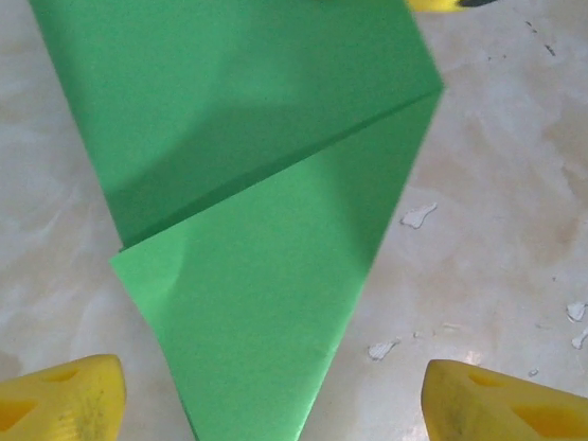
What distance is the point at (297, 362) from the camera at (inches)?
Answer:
4.0 in
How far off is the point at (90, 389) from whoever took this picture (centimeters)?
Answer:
7.5 cm
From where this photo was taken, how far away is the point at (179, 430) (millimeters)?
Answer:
128 mm
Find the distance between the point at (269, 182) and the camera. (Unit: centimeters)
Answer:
9.9 cm
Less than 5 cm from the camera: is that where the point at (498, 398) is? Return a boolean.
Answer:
False
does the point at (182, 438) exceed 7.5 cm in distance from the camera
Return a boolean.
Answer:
True
